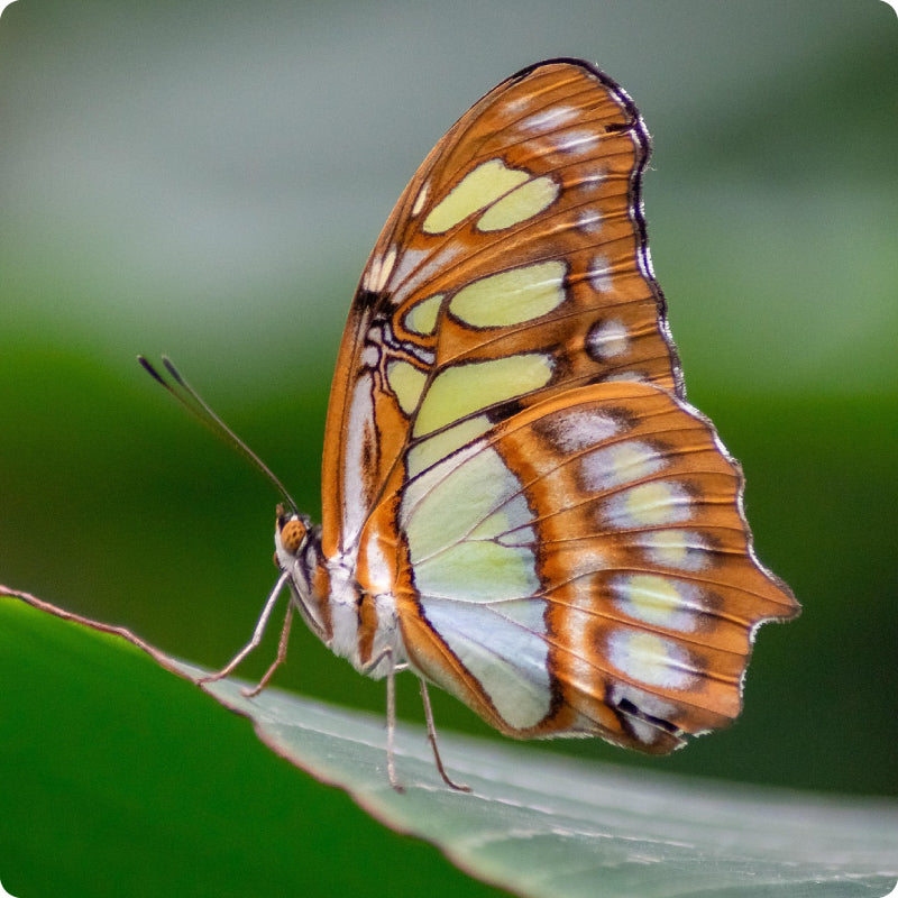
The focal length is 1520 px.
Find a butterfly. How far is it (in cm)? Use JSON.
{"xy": [530, 446], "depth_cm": 13.4}
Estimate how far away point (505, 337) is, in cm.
13.4
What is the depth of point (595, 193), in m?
0.133
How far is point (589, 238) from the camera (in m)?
0.133
